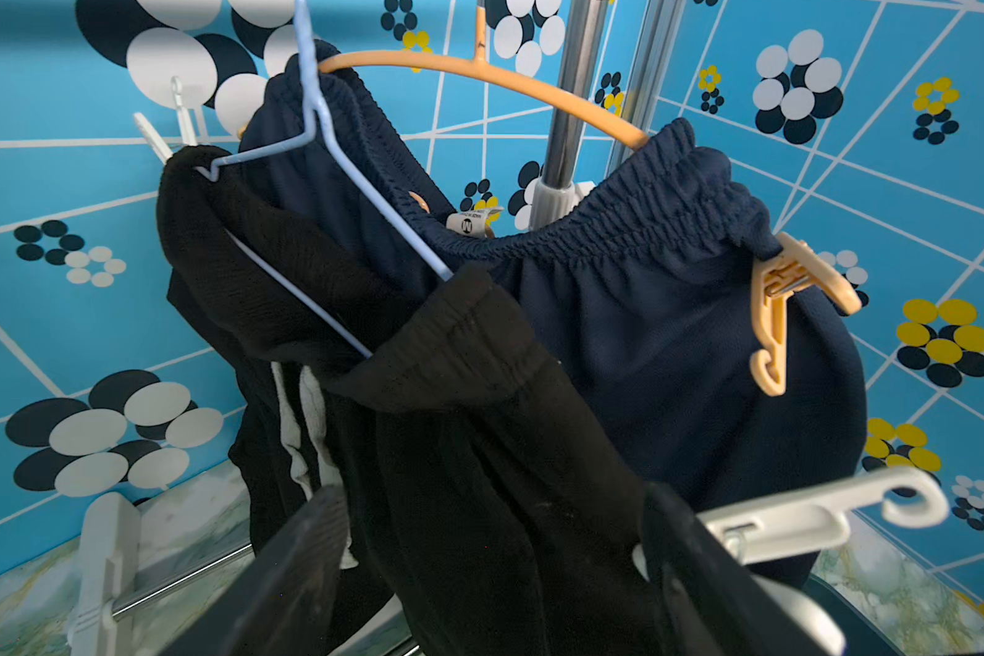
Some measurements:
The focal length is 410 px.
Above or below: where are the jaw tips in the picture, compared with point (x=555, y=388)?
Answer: Below
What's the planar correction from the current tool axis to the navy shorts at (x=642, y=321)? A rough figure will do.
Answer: Right: 7 cm; down: 2 cm
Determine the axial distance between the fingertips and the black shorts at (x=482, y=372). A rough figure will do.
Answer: 4 cm
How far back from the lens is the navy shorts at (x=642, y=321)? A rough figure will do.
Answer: 20 cm
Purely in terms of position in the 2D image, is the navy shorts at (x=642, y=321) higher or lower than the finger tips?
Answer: Higher
